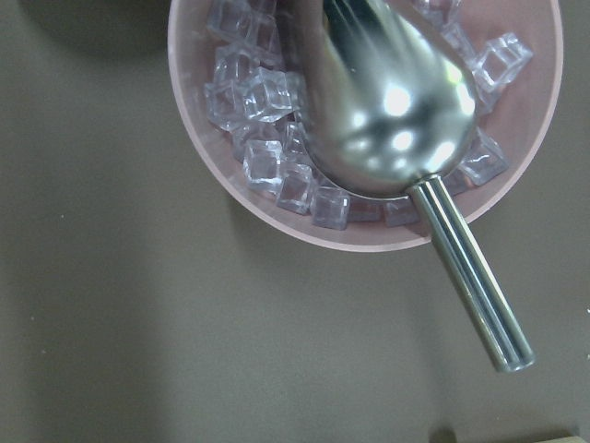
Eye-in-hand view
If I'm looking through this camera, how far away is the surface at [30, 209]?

Roughly 11.7 in.

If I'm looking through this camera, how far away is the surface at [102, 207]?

Roughly 11.8 in.

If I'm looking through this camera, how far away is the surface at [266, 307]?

Roughly 12.4 in.

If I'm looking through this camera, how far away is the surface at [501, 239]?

Roughly 12.8 in.

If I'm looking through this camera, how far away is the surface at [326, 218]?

Roughly 9.5 in.

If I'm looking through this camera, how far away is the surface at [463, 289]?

Roughly 7.9 in.

